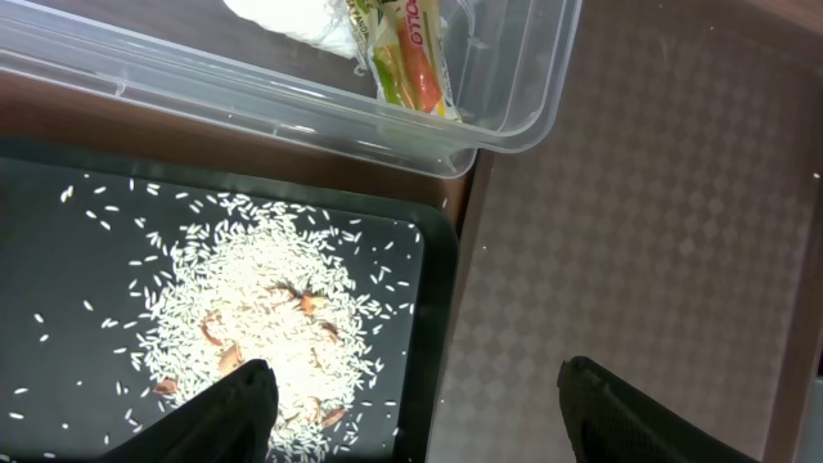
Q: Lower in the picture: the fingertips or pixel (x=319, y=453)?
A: In the picture, pixel (x=319, y=453) appears lower than the fingertips.
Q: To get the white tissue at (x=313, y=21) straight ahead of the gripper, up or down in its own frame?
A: Move the gripper up.
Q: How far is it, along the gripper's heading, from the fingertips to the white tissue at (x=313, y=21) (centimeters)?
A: 17.2 cm.
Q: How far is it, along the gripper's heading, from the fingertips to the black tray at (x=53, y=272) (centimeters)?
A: 11.8 cm.
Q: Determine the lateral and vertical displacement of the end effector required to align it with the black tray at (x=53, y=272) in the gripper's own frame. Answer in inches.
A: Go 7.6 in to the left and 1.7 in down.
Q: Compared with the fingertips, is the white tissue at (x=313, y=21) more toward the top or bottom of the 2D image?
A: The white tissue at (x=313, y=21) is nearer the top of the 2D image than the fingertips.
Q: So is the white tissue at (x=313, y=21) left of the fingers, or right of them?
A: Left, as far as I can tell.
